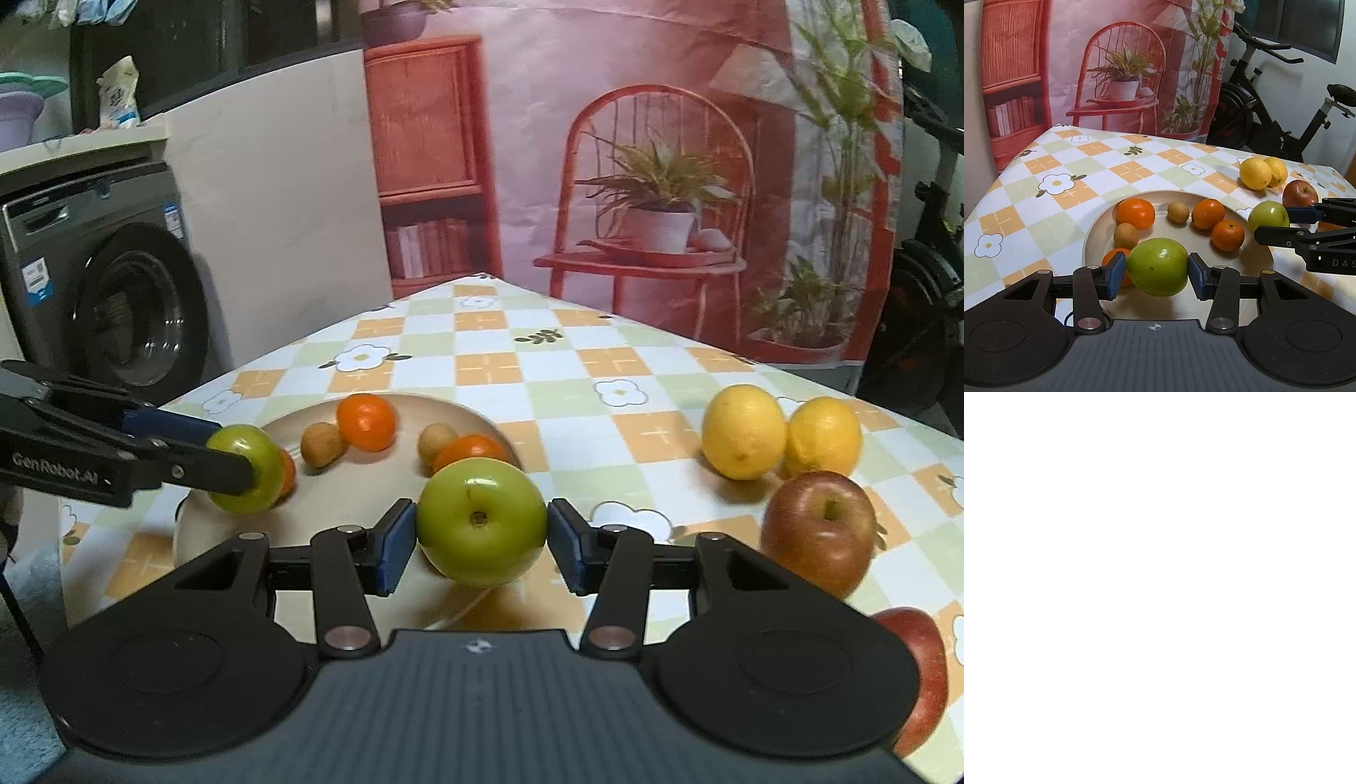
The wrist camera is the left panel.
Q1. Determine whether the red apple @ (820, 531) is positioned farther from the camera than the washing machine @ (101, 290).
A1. nope

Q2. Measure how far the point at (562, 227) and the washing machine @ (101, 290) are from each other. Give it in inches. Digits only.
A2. 40.4

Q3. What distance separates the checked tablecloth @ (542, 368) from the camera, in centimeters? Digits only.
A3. 37.9

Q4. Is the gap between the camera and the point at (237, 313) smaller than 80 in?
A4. yep

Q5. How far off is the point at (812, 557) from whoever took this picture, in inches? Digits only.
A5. 5.5

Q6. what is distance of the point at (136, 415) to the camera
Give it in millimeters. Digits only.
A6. 180

